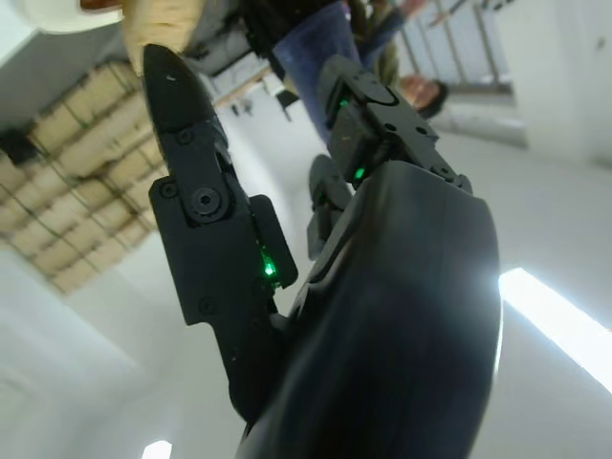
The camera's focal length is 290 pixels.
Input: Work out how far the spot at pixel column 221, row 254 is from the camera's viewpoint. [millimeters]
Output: about 72 mm
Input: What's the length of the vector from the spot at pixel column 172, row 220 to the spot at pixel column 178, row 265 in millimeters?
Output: about 11 mm
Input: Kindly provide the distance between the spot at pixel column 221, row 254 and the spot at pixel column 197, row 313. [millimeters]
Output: about 15 mm
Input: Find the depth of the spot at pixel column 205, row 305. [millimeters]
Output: about 71 mm
